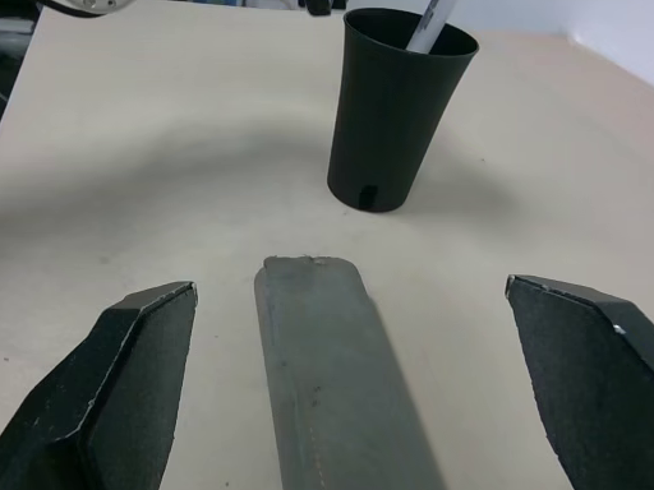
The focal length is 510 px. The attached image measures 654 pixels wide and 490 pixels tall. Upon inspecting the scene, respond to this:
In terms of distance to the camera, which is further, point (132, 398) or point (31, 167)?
point (31, 167)

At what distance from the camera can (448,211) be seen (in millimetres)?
355

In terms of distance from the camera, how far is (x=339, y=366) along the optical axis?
0.205 meters

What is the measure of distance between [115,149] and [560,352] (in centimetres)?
31.7

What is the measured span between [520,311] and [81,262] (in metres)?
0.222

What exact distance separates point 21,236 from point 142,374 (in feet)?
0.751

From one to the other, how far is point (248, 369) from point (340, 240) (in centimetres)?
11.0

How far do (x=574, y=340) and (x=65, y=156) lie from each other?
12.73 inches

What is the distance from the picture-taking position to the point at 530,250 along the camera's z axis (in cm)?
33.9

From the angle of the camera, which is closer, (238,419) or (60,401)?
(60,401)

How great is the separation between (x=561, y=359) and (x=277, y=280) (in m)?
0.160

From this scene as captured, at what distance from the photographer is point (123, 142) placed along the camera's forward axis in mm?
340

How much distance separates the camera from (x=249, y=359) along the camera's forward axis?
0.228m

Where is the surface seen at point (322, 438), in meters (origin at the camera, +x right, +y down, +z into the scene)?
(-0.002, 0.070, 0.180)

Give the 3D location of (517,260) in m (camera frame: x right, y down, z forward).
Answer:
(0.121, 0.010, 0.328)

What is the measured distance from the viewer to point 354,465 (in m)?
0.174

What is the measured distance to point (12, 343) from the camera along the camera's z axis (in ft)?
0.679

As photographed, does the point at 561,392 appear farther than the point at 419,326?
No

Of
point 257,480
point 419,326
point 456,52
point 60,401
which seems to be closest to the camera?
point 60,401

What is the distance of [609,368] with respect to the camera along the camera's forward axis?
2.93 inches

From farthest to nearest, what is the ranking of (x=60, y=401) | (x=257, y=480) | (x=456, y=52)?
(x=456, y=52) > (x=257, y=480) > (x=60, y=401)

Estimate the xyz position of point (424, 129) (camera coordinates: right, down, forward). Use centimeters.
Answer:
(5.7, -6.8, 29.9)

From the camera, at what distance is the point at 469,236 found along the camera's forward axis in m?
0.337
